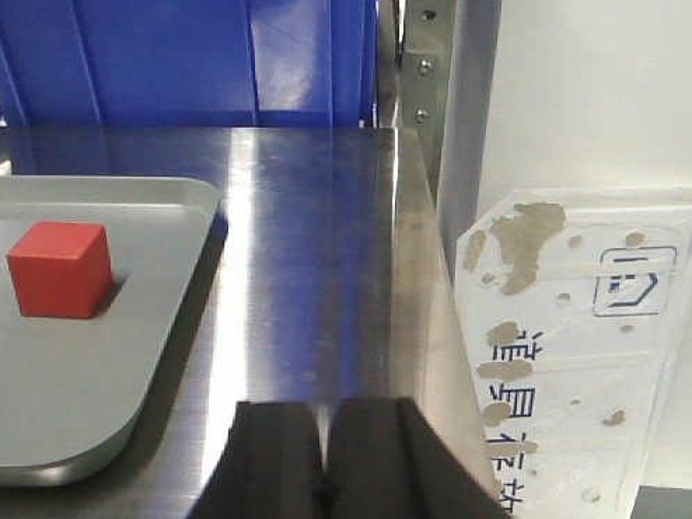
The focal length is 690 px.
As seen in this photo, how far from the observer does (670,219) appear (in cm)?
85.3

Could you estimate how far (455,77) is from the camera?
87.5 cm

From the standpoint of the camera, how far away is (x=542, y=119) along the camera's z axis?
78.4 centimetres

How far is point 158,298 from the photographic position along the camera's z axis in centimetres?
34.6

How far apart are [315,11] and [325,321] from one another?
282 millimetres

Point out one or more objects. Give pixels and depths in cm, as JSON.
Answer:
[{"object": "white labelled panel", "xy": [583, 365], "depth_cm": 93.2}, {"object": "red block", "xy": [58, 268], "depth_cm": 31.2}]

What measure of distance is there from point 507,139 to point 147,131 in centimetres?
41.7

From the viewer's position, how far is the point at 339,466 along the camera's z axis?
9.3 cm

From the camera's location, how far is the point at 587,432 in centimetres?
98.6

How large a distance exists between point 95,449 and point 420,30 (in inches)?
20.63

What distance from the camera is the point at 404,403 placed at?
0.108m

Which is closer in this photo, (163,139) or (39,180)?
(39,180)

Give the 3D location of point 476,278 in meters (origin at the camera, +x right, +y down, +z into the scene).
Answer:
(0.161, 0.023, 0.862)

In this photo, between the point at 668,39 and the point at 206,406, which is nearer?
the point at 206,406

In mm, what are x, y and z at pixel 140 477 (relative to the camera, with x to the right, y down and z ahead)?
(-76, 81, 256)

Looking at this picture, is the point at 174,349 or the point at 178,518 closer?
the point at 178,518

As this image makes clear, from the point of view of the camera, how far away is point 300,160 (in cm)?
50.6

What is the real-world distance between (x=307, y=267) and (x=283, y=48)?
9.19 inches
